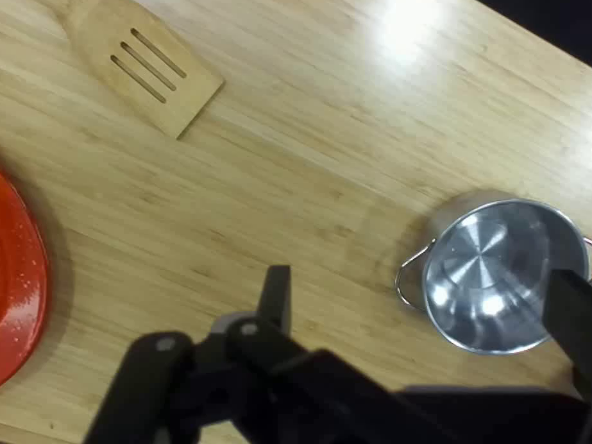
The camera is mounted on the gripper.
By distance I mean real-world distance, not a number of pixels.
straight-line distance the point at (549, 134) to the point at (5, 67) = 40 cm
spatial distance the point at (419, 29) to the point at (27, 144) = 29 cm
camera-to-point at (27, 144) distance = 36 cm
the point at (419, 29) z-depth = 33 cm
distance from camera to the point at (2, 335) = 39 cm
